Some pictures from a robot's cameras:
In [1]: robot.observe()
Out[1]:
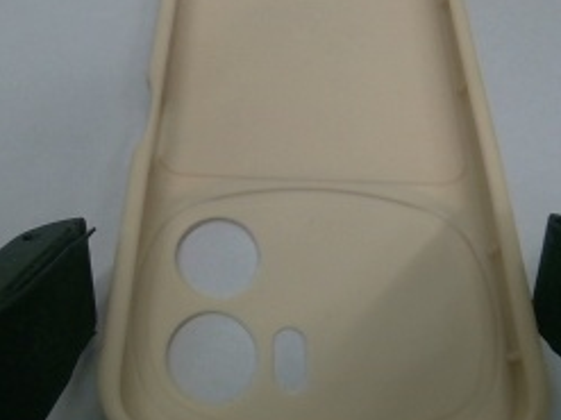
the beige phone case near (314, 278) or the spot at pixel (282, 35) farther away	The spot at pixel (282, 35).
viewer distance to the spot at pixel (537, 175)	120 mm.
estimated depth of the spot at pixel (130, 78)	121 mm.
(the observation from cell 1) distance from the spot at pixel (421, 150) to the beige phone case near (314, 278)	38 mm.
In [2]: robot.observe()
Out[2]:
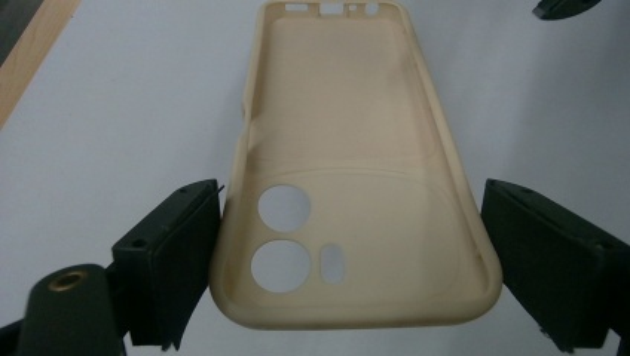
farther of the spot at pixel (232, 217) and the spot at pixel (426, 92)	The spot at pixel (426, 92).
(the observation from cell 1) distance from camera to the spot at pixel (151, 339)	86 mm.
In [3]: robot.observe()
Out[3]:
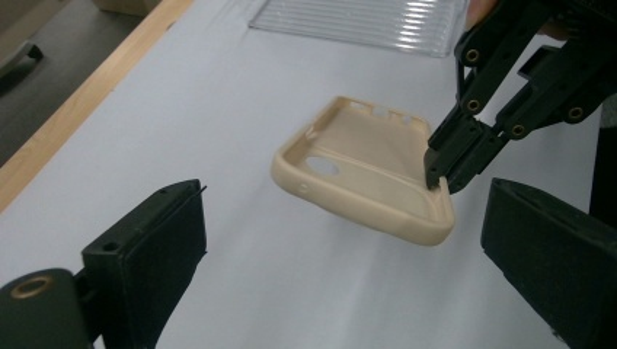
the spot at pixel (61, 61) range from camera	1618 mm.
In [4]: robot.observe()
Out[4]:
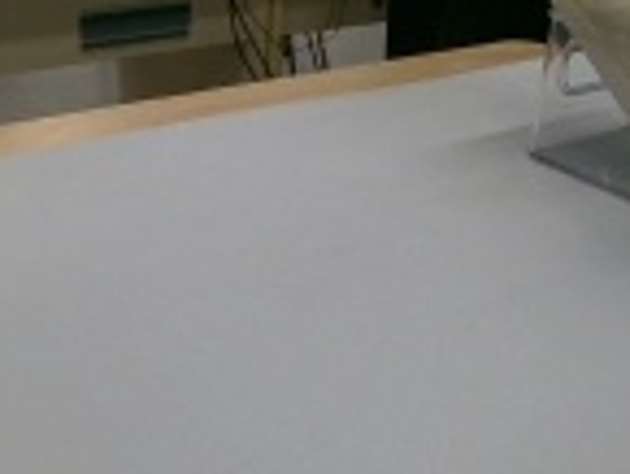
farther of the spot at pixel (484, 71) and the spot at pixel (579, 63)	The spot at pixel (484, 71).
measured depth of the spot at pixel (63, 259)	356 mm.
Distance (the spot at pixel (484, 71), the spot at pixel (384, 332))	349 mm.
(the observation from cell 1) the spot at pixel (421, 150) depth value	107 mm.
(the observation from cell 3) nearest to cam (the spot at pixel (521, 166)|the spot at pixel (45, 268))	The spot at pixel (521, 166).
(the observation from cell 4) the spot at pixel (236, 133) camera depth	496 mm.
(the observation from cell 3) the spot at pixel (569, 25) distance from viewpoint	128 mm.
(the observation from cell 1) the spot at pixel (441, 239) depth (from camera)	99 mm.
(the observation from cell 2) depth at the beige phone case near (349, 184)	101 mm.
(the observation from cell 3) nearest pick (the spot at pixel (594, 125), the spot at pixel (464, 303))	The spot at pixel (464, 303).
